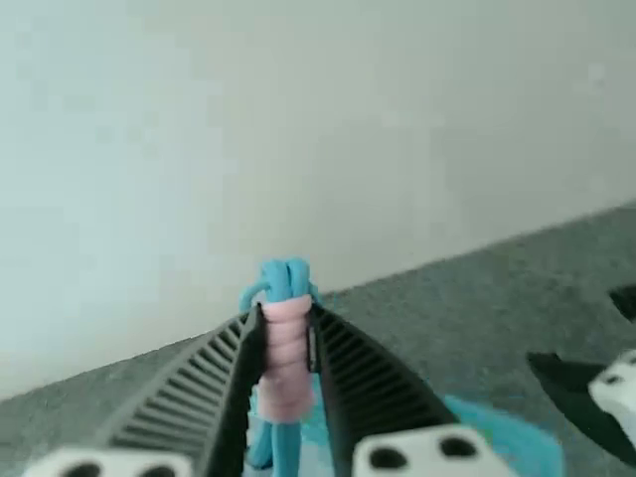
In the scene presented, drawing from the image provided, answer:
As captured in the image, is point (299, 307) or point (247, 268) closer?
point (299, 307)

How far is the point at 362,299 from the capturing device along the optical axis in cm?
49.4

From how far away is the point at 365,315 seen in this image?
1.570 feet

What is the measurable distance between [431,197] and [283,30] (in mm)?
238

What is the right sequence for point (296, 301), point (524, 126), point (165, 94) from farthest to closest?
point (524, 126), point (165, 94), point (296, 301)

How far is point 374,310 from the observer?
1.576ft

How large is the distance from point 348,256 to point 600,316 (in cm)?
25.8

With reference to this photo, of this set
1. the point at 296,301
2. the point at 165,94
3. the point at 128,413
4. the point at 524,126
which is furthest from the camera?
the point at 524,126

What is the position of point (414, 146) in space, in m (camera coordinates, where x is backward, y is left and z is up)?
(-0.448, -0.096, 0.095)

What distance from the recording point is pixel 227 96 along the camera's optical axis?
38.0cm

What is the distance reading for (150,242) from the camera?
0.46 m

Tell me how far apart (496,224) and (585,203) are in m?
0.11

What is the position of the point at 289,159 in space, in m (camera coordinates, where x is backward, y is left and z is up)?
(-0.430, 0.027, 0.079)

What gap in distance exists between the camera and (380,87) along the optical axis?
40.1 centimetres

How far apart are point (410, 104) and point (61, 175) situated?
12.63 inches

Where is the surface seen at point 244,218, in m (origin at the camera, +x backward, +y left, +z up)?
(-0.464, 0.076, 0.025)

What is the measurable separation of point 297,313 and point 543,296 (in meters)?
0.40

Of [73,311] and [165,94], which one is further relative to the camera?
[73,311]

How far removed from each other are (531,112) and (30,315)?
1.845 feet

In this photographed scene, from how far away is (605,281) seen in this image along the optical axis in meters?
0.45

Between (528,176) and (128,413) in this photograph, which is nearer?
(128,413)

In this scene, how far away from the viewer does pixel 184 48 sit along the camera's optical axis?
0.35 meters

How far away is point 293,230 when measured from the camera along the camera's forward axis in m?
0.49
